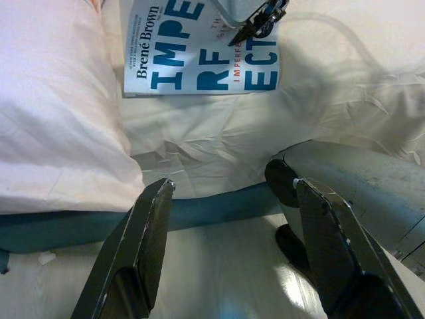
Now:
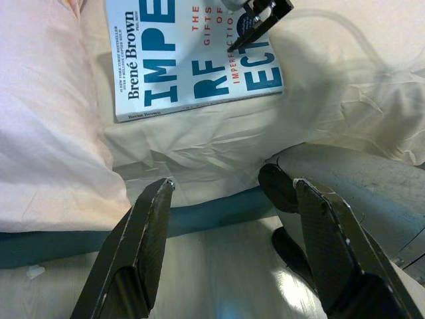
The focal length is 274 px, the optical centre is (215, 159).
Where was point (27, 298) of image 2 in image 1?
[39, 282]
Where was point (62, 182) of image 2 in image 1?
[85, 165]
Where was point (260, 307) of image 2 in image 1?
[262, 301]
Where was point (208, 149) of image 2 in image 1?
[218, 141]
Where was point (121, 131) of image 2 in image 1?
[138, 122]
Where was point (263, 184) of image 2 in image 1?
[269, 180]
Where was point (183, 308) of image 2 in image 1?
[187, 299]
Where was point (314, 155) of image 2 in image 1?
[319, 152]
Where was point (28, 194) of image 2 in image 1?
[54, 175]
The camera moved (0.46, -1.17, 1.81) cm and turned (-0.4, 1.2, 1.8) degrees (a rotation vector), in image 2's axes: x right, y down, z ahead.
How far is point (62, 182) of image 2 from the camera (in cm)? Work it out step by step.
Match in image 1: (85, 165)
Lens distortion: small
Corrected for the turn = (85, 165) rotated by (0.4, -1.2, -1.8) degrees = (78, 167)
Shift in x = 78 − 62 = 16 px
Pixels from centre = 78 − 215 = -137 px
Depth = (focal length × move right − pixels from centre × move ahead) ÷ shift = (274 × 0.46 − (-137) × 1.81) ÷ 16 = (126.04 − (-247.97)) ÷ 16 = 374.01 ÷ 16 = 23.4 cm
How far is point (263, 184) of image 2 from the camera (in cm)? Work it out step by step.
Match in image 1: (269, 180)
Lens distortion: small
Corrected for the turn = (269, 180) rotated by (0.4, -1.2, -1.8) degrees = (264, 176)
Shift in y = 176 − 184 = -8 px, too small to triangulate
Depth by eye ≈ 41.2 cm
